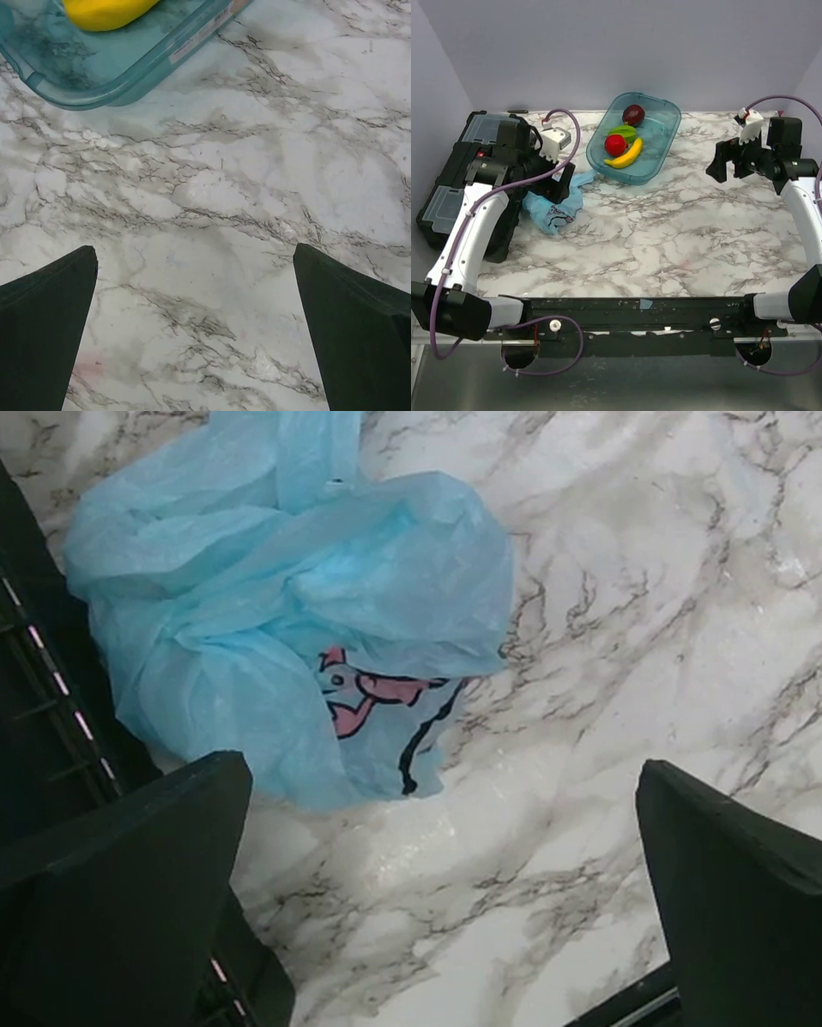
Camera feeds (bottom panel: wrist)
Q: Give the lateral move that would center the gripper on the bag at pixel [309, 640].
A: left 59 mm
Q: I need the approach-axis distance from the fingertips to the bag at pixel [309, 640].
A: about 123 mm
